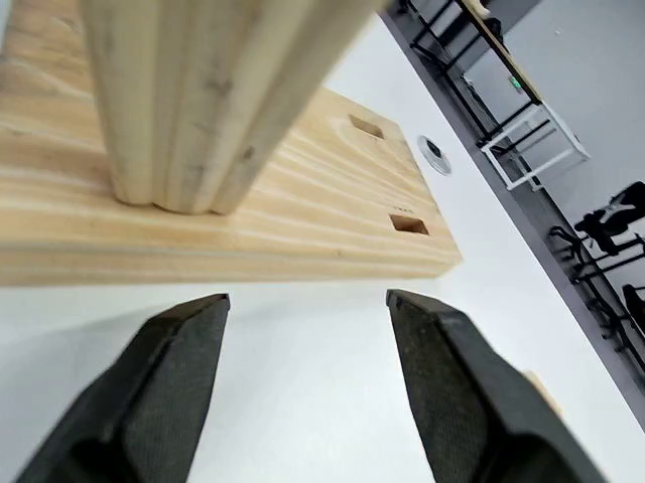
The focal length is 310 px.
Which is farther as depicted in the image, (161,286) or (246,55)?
(161,286)

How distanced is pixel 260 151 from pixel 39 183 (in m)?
0.063

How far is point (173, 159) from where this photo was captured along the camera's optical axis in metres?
0.082

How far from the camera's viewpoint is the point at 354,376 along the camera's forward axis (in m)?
0.149

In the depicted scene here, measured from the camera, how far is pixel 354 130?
0.211 m

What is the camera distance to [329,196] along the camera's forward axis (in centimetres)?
15.9

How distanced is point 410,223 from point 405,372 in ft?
0.446

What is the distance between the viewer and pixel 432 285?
0.218 metres

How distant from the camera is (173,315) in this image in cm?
7.4

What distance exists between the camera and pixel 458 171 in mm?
348

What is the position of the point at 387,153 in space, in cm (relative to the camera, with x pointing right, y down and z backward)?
(5.1, -8.4, -22.5)

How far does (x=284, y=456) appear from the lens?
11.5cm

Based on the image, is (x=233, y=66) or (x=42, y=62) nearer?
(x=233, y=66)

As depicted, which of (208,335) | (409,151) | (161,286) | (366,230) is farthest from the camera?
(409,151)

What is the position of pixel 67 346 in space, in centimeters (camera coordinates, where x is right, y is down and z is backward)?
(-7.9, 2.5, -9.6)

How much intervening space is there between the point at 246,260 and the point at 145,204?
0.039 meters

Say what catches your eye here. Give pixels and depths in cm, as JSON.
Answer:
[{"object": "leg", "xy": [202, 81], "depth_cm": 6.5}]

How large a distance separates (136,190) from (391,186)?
156mm
